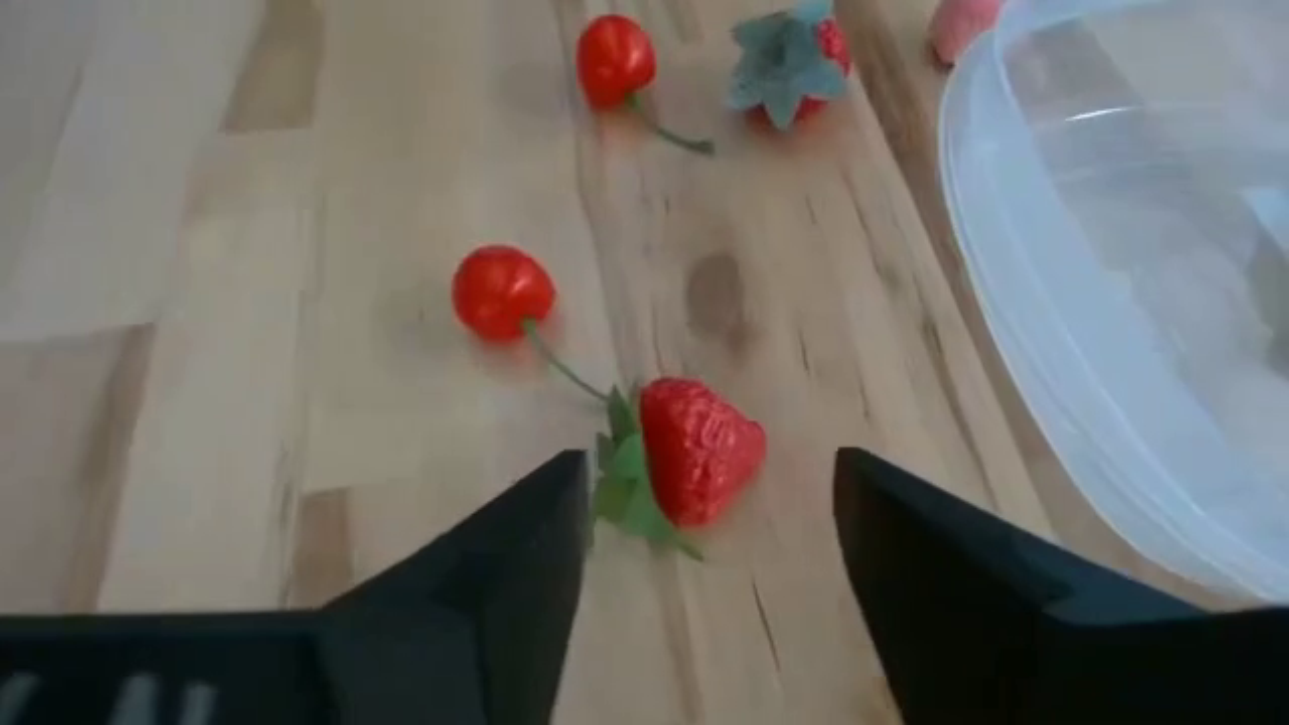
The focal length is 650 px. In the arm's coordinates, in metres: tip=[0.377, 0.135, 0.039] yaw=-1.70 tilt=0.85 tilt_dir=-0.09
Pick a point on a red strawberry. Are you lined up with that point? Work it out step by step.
Red strawberry: at (693, 448)
Going straight down, the gripper lands at: (708, 528)
Error right in the image ≈ -0.003 m
Error up in the image ≈ 0.014 m
Image right, in the arm's axes = (cos(yaw), sin(yaw)) = (cos(-1.70), sin(-1.70)) = (-0.129, -0.992)
Image up, in the arm's axes = (-sin(yaw), cos(yaw)) = (0.992, -0.129)
Move = error right × image right + error up × image up = -0.003 × (-0.129, -0.992) + 0.014 × (0.992, -0.129) = (0.014, 0.001) m
Goal = tip + move = (0.377, 0.135) + (0.014, 0.001) = (0.391, 0.136) m
Distance to move = √(0.014² + 0.001²) = 0.014 m
Lined up (within 0.02 m)? 0.014 < 0.02, so yes
